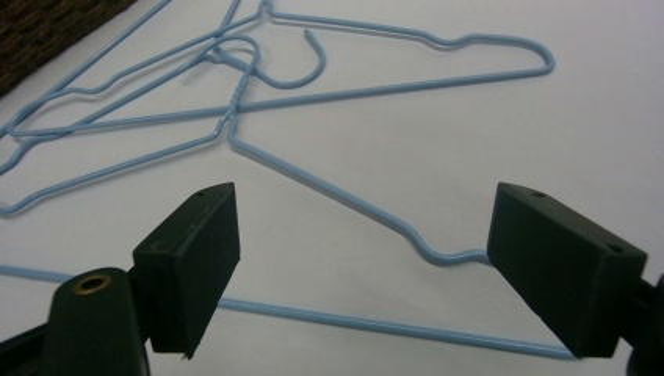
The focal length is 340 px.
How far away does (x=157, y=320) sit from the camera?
0.067 m

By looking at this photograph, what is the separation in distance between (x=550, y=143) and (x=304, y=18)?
207 mm

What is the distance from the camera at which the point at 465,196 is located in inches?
7.32

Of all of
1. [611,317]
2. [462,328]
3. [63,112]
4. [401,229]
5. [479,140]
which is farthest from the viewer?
[63,112]

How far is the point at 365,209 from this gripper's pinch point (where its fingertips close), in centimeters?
7.9

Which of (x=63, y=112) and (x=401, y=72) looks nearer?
(x=401, y=72)

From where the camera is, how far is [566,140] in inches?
7.64

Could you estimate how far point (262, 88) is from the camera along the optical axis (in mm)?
251

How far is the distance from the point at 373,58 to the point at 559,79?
12.2cm

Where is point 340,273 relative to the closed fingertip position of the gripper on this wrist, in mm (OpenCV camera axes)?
(-4, 38, 63)

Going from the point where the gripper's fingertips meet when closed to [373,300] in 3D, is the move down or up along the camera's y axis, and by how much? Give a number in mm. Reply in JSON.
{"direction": "down", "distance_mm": 48}

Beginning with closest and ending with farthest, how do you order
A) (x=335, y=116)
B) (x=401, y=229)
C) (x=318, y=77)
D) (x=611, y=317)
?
(x=611, y=317) → (x=401, y=229) → (x=335, y=116) → (x=318, y=77)

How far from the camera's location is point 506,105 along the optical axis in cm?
21.2

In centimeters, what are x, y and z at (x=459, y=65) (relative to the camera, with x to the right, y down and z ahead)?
(8.8, -8.4, 23.4)

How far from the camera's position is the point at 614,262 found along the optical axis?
0.063m

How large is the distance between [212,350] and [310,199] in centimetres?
9.2

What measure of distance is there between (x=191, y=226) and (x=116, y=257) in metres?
0.161

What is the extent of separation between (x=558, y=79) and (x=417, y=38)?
0.098 meters

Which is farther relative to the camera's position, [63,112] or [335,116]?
[63,112]

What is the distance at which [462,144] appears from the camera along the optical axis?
0.202 meters

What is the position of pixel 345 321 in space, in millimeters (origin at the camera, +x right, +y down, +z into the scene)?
(7, 65, 163)

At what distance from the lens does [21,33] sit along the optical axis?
283 mm

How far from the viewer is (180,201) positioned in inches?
8.33

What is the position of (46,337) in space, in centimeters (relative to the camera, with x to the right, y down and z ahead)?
(-4.3, 2.2, 5.1)

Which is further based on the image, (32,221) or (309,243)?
(32,221)

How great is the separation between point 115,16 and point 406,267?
360 mm

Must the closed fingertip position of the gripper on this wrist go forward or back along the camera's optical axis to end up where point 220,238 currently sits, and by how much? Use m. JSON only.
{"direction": "back", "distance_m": 0.028}
